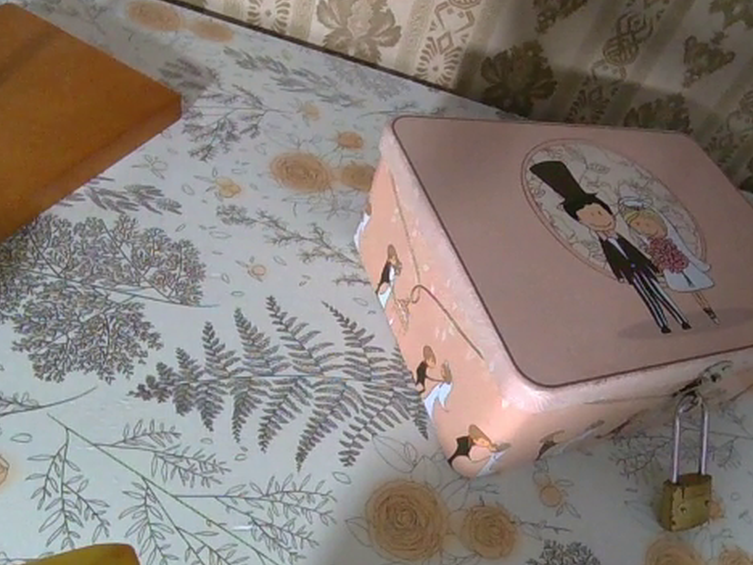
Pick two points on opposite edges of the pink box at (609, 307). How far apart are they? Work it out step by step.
Real size ≈ 18.6 cm
Opposite edges: (549, 124), (648, 424)
Apparent size = √((648 - 549)² + (424 - 124)²) = 316 px
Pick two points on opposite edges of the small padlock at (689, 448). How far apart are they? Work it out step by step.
Real size ≈ 7.3 cm
Opposite edges: (682, 530), (695, 394)
Apparent size = √((695 - 682)² + (530 - 394)²) = 137 px
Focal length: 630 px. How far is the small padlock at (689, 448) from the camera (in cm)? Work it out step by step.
Depth = focal length × real size / apparent size = 630 × 7.3 / 137 = 33.6 cm
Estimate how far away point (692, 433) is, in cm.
39.0
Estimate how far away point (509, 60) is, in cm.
53.0
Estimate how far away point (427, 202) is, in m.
0.300
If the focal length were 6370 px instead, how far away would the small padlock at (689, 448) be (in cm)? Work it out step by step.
Depth = focal length × real size / apparent size = 6370 × 7.3 / 137 = 339.4 cm
